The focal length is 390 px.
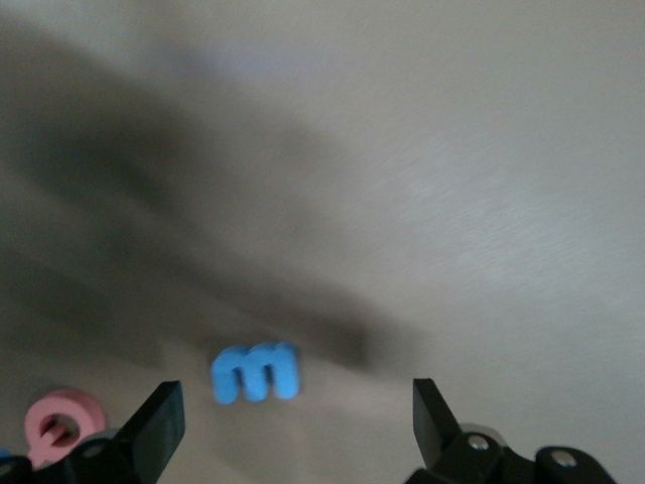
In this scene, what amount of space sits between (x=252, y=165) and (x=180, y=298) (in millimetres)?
67

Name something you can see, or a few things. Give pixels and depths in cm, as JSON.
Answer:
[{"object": "red letter", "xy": [63, 425], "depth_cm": 18.3}]

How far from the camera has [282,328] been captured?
0.575 ft

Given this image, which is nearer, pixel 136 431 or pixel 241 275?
pixel 136 431

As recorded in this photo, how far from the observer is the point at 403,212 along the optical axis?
0.547ft

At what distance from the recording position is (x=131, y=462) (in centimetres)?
11.0

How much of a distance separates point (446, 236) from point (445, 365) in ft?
0.20

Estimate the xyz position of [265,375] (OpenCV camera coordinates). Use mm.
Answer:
(-27, 60, 178)

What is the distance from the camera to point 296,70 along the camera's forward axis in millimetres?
159

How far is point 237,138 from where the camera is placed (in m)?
0.16

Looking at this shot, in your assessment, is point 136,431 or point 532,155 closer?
point 136,431

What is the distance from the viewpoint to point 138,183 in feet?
0.55

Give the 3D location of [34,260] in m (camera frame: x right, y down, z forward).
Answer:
(-0.129, 0.008, 0.172)

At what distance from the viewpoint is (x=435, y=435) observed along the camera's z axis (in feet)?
0.39

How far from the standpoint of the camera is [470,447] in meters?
0.10

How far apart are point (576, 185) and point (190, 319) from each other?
0.583 feet
